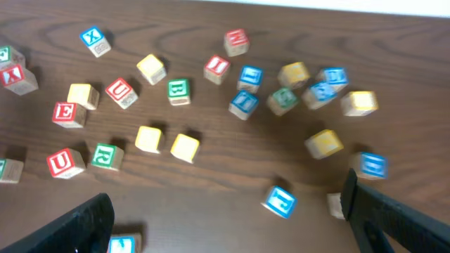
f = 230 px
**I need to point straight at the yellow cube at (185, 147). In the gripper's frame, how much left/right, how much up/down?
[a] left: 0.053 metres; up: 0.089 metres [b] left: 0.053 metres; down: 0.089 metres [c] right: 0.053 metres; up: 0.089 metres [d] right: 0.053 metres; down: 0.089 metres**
b

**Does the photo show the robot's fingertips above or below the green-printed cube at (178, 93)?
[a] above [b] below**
b

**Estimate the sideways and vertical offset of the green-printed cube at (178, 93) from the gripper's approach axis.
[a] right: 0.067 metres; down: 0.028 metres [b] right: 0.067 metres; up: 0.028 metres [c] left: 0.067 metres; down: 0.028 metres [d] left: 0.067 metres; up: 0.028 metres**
c

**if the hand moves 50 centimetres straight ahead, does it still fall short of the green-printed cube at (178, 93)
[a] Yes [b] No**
b

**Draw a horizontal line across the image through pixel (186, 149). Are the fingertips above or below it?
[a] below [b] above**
a

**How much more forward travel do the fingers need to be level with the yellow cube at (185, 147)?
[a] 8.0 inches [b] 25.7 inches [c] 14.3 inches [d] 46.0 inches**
a

